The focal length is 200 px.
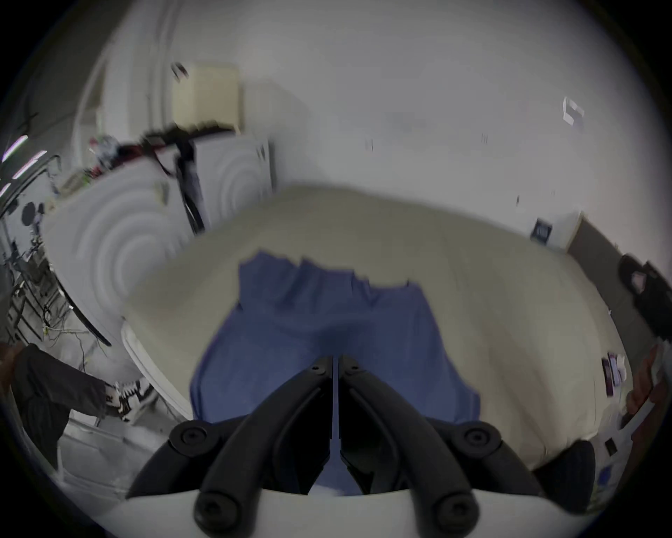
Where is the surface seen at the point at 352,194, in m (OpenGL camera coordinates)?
(0.083, 0.380, -0.962)

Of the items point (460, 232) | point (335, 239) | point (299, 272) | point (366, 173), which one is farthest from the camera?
point (366, 173)

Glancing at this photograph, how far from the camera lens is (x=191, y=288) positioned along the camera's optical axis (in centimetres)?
40.9

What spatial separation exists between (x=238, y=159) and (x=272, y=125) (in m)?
0.440

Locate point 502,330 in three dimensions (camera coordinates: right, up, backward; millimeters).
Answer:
(397, -146, -354)

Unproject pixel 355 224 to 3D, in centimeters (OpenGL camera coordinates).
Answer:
(6.7, 16.0, -69.2)

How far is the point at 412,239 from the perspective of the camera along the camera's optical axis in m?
0.642

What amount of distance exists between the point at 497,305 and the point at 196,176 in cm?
113.7

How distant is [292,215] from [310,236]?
7.08 inches

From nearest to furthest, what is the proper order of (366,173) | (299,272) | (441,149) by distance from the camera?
(299,272) < (441,149) < (366,173)

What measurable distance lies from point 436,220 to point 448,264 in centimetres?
36.1

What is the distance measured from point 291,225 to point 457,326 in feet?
1.906

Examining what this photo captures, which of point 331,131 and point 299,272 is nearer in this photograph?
point 299,272

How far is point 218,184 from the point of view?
76.1 centimetres

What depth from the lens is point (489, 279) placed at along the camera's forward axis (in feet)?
1.633

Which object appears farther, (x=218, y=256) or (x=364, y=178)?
(x=364, y=178)

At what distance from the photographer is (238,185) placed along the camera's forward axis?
89.4cm

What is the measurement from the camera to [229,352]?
29.6cm

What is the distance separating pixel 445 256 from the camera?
0.572 m

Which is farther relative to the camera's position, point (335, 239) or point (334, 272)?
point (335, 239)

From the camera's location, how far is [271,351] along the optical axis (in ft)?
1.016

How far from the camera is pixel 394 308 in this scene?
1.309ft

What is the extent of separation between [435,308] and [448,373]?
0.158 metres
